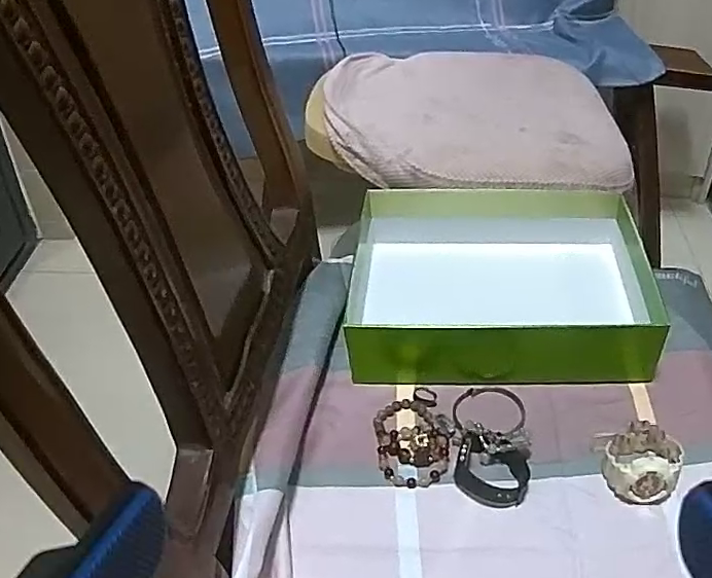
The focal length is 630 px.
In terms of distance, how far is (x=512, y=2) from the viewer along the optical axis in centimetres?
112.5

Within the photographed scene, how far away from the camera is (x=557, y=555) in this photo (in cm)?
41.2

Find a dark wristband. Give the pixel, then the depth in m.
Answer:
[495,471], 0.473 m

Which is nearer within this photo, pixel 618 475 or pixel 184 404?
pixel 184 404

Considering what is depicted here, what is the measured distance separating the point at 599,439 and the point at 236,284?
0.32 meters

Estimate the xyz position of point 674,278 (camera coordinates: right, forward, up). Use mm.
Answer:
(341, 620, 13)

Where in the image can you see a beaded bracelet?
[412, 443]

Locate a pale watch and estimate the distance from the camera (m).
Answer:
(643, 460), 0.422 m

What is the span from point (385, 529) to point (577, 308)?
300 millimetres

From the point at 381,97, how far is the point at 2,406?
66.9 centimetres

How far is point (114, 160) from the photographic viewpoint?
12.54 inches

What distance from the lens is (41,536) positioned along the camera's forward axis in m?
0.87

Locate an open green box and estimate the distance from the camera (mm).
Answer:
(505, 363), 520 mm

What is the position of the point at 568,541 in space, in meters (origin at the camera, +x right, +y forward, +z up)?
(0.154, 0.421, -0.187)

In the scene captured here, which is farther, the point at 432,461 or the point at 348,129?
the point at 348,129

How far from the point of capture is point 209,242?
1.401ft

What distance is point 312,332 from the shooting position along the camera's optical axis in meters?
0.57

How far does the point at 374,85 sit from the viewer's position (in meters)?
0.83

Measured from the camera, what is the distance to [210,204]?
1.417ft

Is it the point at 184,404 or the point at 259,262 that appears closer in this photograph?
the point at 184,404

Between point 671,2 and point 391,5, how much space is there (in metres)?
0.60
